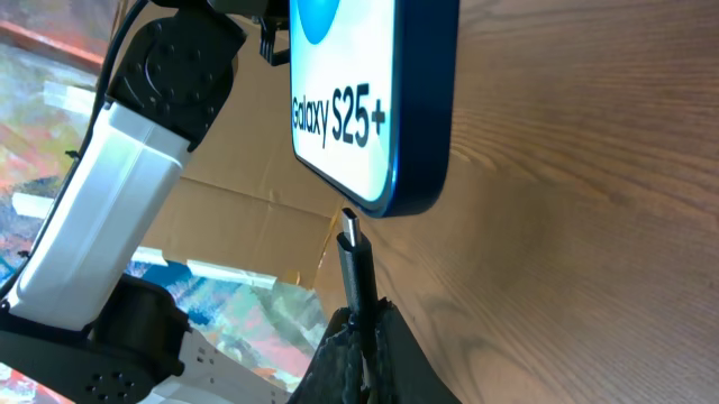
Query: Distance from the surface at column 284, row 372 to the surface at column 228, row 132? Tell me briefly.
Result: Estimated: 73.3 cm.
Query: Measure the surface at column 546, row 376 to the surface at column 465, row 217, straight line. Tell me briefly.
Result: Roughly 22.9 cm in a straight line.
Query: Which is farther from the spot the photo was taken from, the surface at column 53, row 358 or the surface at column 228, row 132? Answer in a sentence.
Result: The surface at column 228, row 132 is further.
